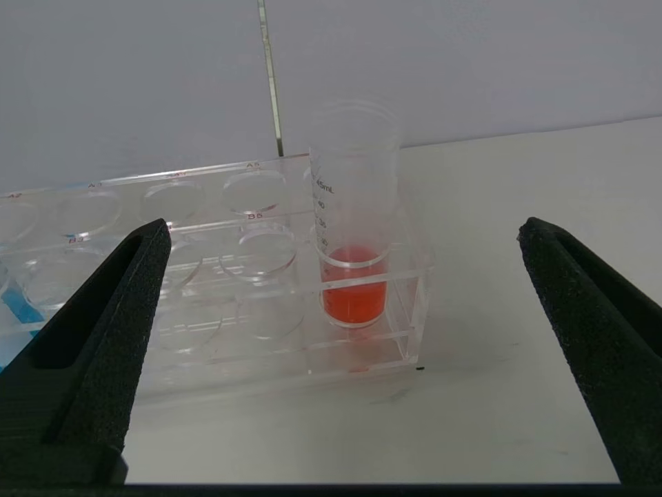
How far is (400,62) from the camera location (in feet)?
0.980

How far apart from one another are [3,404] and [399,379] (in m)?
0.182

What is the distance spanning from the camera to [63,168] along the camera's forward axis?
312mm

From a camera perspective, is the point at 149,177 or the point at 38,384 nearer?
the point at 38,384

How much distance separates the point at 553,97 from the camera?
1.120 feet

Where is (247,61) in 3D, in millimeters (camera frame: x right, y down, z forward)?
(-53, -119, 279)

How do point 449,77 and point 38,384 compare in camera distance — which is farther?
point 449,77

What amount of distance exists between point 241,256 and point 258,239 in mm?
15

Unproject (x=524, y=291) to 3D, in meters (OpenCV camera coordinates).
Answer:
(0.109, 0.024, 0.257)

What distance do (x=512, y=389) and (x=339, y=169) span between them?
146 millimetres

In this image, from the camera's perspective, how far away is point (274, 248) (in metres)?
0.267

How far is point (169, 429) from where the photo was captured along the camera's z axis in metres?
0.204

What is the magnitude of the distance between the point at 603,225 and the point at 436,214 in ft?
0.348

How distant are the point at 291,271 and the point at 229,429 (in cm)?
9.0

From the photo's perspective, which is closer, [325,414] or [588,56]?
[325,414]

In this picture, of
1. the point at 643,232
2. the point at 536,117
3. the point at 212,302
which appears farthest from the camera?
the point at 536,117

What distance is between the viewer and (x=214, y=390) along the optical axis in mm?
217

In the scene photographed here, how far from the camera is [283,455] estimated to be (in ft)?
0.639

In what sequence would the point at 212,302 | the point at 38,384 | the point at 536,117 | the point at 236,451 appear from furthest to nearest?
1. the point at 536,117
2. the point at 212,302
3. the point at 236,451
4. the point at 38,384

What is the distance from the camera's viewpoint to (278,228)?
10.85 inches

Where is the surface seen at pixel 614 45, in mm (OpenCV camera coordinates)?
(197, -141, 316)

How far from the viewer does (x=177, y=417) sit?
0.681ft

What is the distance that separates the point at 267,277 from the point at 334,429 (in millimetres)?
91
